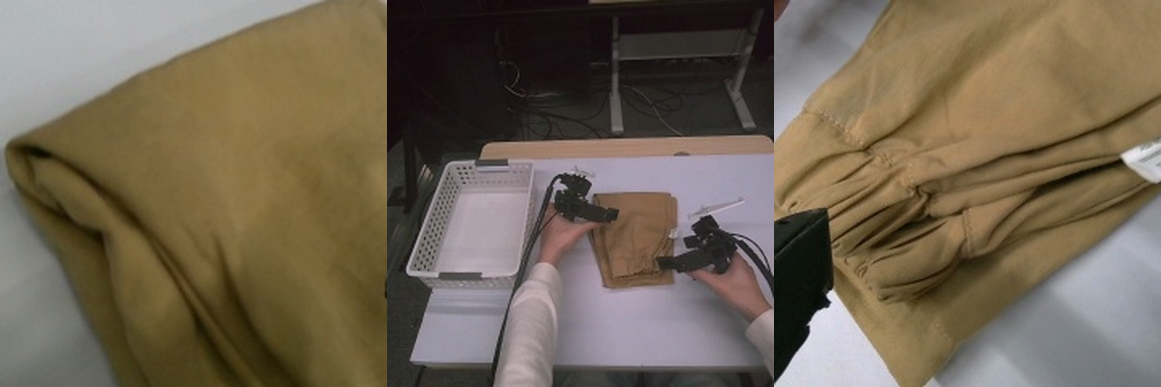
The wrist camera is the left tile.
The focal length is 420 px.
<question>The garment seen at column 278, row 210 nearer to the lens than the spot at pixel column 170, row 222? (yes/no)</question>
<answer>No</answer>
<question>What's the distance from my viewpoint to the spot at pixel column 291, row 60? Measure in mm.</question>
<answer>169 mm</answer>
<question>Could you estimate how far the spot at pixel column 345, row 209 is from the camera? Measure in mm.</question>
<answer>141 mm</answer>
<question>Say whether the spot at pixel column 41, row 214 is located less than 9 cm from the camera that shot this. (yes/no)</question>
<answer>No</answer>
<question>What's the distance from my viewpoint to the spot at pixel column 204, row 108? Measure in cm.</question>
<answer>14.7 cm</answer>
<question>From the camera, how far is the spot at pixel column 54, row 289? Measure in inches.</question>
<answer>4.7 in</answer>
